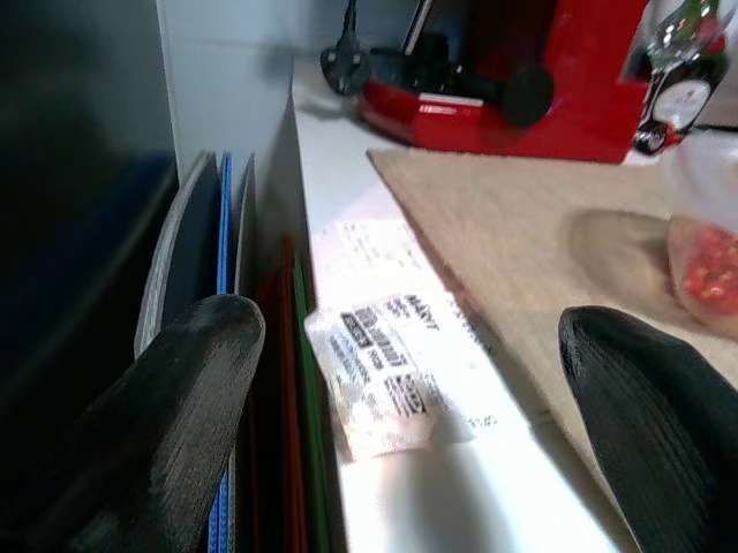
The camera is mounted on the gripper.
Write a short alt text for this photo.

Two black gripper fingers reach over a cluttered counter with a red appliance at the back.

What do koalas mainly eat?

Koalas mainly eat eucalyptus leaves.

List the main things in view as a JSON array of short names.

["two black gripper fingers", "white surface", "printed label", "brown board", "red appliance", "black plug", "bottle", "clear container with red contents", "thin upright items in a gap"]

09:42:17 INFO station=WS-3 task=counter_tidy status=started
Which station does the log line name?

WS-3

How far do you reckon point 612,199 is from the small printed paper slip at pixel 386,369?

27.1 centimeters

Let me know whether point 416,172 is farther from the camera than 65 centimeters.

No

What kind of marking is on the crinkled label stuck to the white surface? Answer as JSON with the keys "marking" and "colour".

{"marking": "printed text and code blocks", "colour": "black"}

